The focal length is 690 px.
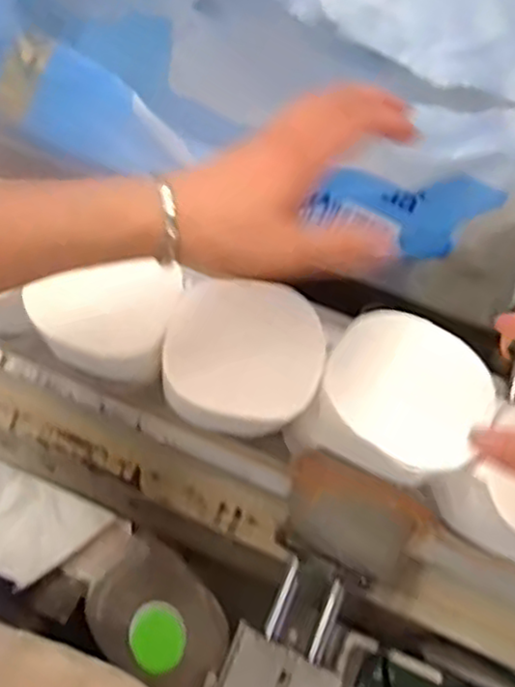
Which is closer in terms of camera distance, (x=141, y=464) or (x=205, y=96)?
(x=141, y=464)

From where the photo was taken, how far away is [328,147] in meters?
0.328

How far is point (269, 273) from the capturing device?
0.338m

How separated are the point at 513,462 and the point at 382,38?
0.301 meters

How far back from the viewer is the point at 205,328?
0.411m

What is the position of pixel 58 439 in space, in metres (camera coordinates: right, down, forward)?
(-0.146, 0.068, 0.509)

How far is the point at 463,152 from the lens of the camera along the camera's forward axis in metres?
0.453

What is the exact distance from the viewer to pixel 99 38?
1.890 feet

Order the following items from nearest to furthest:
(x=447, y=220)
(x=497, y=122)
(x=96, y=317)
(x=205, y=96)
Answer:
(x=96, y=317) < (x=497, y=122) < (x=447, y=220) < (x=205, y=96)

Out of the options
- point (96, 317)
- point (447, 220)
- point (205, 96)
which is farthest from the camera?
point (205, 96)

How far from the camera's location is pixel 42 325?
15.76 inches

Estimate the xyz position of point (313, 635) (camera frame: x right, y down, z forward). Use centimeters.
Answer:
(3.0, 17.4, 47.5)

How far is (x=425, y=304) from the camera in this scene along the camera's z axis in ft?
1.935

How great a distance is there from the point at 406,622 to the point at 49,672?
29.6cm

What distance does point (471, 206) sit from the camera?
495 mm

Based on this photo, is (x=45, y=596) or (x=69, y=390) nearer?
(x=69, y=390)

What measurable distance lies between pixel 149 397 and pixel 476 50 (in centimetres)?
33.4

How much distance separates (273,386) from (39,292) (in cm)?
14.6

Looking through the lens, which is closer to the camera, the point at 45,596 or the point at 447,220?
the point at 447,220

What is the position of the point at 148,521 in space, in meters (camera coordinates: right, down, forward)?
(-0.083, 0.127, 0.534)

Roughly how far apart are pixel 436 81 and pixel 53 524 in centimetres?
46.8

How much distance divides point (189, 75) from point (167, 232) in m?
0.340

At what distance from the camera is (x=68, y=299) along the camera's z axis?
0.401 m
